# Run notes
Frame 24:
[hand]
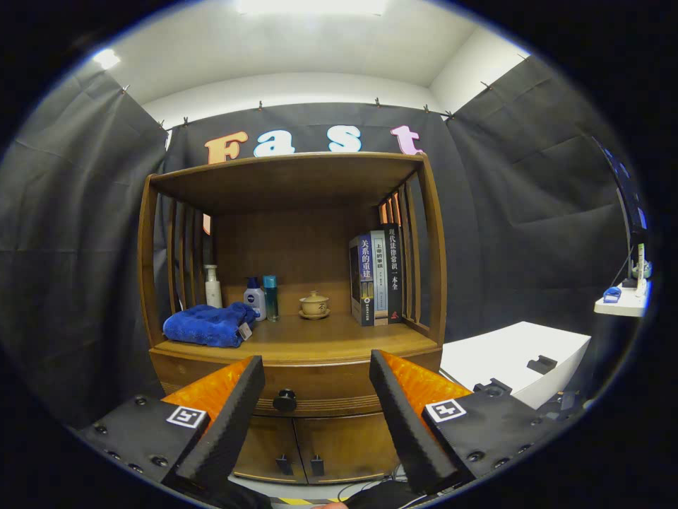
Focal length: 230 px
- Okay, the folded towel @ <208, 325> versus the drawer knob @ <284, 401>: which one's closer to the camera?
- Should be the drawer knob.
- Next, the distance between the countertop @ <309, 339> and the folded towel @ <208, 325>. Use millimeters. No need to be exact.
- Looks like 210 millimeters.
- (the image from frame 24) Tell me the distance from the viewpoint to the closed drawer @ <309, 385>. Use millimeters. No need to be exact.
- That's 329 millimeters.
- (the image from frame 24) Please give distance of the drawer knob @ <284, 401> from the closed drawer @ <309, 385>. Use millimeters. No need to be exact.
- Close to 53 millimeters.
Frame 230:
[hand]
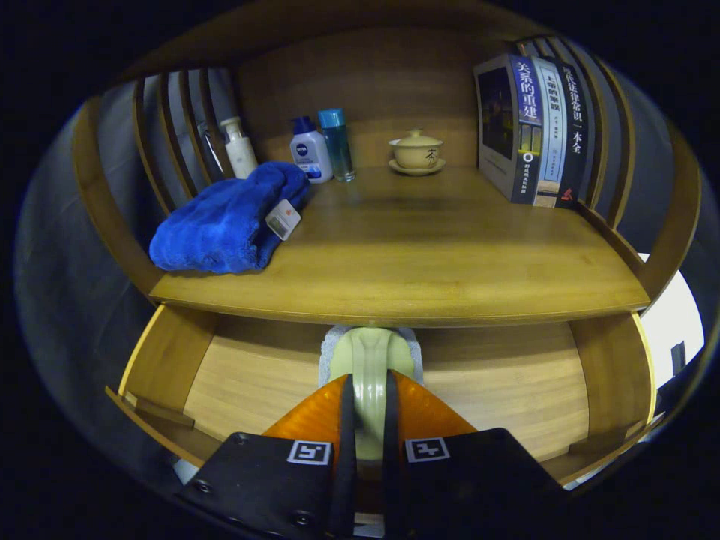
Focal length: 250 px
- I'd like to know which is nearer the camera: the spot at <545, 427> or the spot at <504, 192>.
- The spot at <545, 427> is closest.
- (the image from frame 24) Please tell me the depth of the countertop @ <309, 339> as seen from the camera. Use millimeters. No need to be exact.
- Roughly 451 millimeters from the viewpoint.
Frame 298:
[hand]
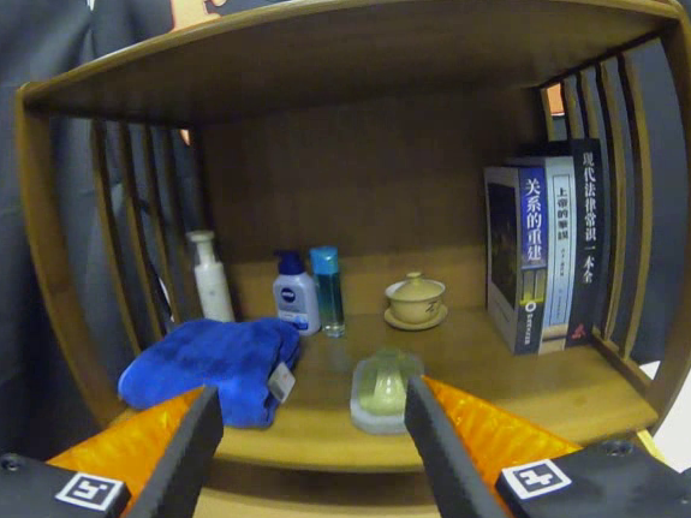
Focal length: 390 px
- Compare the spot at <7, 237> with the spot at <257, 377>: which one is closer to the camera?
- That would be the spot at <257, 377>.
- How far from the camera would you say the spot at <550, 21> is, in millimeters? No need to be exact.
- Maybe 235 millimeters.
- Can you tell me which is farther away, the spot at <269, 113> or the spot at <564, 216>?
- The farther one is the spot at <269, 113>.
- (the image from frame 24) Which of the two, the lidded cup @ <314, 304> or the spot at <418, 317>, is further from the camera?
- The lidded cup @ <314, 304> lies farther out.
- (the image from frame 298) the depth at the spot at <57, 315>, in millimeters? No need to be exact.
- Around 292 millimeters.
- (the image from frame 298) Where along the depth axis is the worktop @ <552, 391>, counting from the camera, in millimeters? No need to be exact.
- Depth: 350 millimeters.
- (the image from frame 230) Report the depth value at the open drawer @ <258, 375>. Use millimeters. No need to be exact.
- Estimated at 251 millimeters.
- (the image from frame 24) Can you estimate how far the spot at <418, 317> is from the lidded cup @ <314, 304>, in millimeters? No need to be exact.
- Best guess: 285 millimeters.
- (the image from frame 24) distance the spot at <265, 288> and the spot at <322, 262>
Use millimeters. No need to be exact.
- 204 millimeters
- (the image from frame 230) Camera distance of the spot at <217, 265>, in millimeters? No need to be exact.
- Maybe 215 millimeters.
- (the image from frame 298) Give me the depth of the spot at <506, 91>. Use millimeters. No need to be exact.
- It's 519 millimeters away.
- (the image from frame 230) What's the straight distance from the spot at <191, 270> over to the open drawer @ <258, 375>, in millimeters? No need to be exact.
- Roughly 164 millimeters in a straight line.
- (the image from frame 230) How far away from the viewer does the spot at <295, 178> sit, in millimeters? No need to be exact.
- Looks like 279 millimeters.
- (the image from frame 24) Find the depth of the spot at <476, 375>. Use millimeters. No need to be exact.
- Around 416 millimeters.
